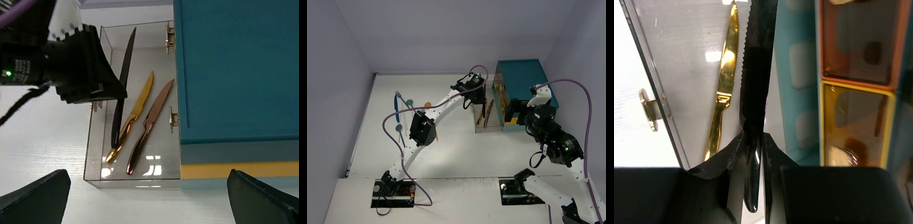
In the left-right direction, how far is the copper knife located at <152, 122> from the fingers?

right: 0.010 metres

What left-right shift would put the TCP in line with the gold knife located at <134, 115>?

left: 0.026 metres

Report the depth value at the gold knife located at <134, 115>.

0.531 metres

Tell me the distance from the camera to the copper knife located at <152, 122>.

0.520 metres

